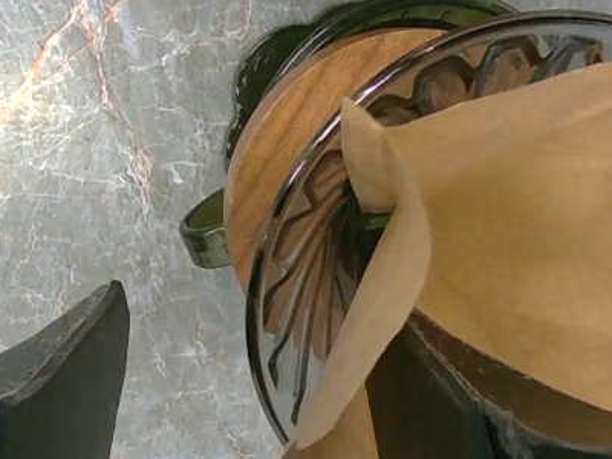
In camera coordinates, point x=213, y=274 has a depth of 28.0 cm.
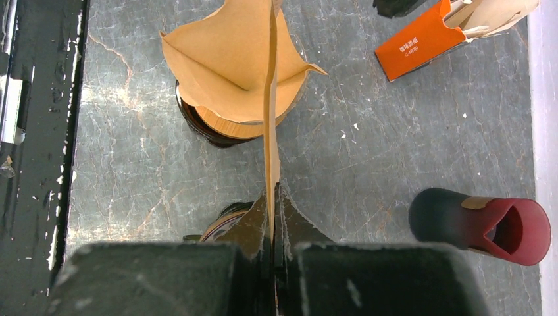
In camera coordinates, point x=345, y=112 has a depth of 40.6 cm.
